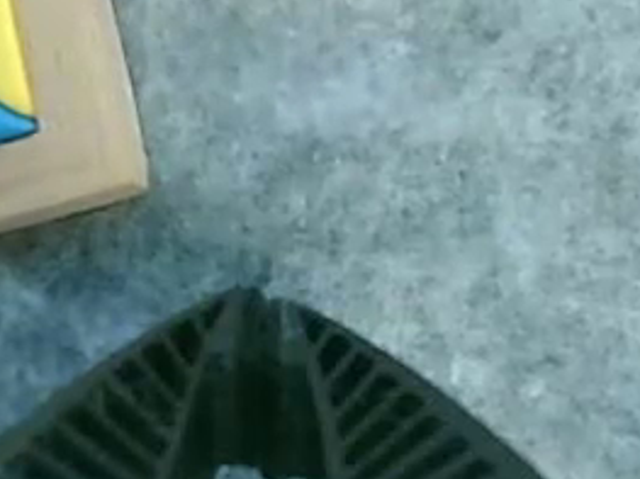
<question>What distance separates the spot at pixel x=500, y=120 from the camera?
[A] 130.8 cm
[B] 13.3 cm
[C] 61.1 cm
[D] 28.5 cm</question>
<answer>B</answer>
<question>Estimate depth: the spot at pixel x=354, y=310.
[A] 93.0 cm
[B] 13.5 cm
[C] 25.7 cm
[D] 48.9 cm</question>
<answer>B</answer>
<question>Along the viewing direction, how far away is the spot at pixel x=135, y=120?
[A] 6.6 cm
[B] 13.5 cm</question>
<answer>B</answer>
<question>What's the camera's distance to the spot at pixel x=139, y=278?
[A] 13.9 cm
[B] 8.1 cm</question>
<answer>A</answer>
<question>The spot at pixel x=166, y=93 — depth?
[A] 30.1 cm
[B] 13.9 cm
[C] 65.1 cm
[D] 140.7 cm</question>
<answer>B</answer>
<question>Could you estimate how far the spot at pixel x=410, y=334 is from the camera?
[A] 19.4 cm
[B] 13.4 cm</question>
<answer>B</answer>
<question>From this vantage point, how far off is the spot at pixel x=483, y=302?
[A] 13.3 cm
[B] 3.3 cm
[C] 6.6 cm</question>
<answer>A</answer>
